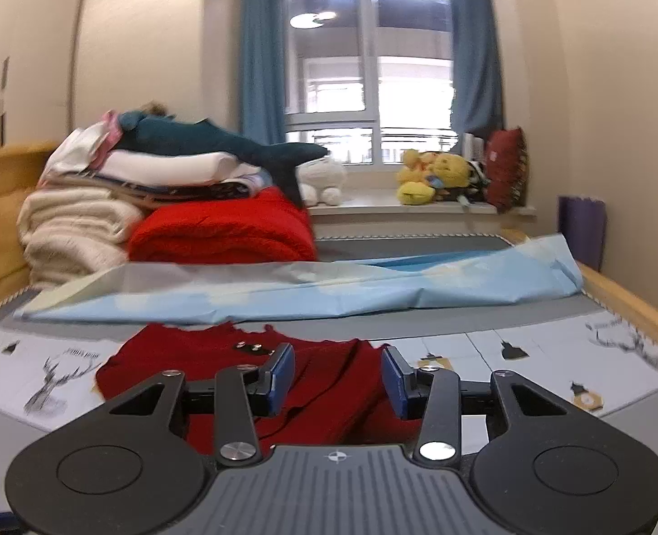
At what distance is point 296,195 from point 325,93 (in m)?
1.400

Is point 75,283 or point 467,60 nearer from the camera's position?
point 75,283

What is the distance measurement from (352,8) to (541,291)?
2.193m

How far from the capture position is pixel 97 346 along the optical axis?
0.650 m

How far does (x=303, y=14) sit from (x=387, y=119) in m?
0.993

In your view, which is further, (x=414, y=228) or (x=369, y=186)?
(x=369, y=186)

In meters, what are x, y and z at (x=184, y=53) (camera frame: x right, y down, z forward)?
(-0.660, -0.970, 1.219)

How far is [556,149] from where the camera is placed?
3.901ft

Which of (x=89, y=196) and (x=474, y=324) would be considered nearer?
(x=474, y=324)

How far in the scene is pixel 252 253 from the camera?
0.919 m

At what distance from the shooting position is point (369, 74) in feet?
6.605

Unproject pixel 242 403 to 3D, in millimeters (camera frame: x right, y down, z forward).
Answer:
(-21, 32, 75)

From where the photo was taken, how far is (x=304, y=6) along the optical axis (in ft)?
6.114

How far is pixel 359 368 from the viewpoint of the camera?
488 mm

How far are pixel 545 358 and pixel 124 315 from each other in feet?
3.221

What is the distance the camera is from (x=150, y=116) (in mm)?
1100

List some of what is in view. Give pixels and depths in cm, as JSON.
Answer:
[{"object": "plush shark", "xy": [215, 146], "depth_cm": 104.8}, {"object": "garment", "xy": [324, 377], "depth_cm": 49.0}, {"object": "crumpled light-blue sheet", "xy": [297, 286], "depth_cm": 90.7}]

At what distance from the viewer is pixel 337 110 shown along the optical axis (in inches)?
84.25
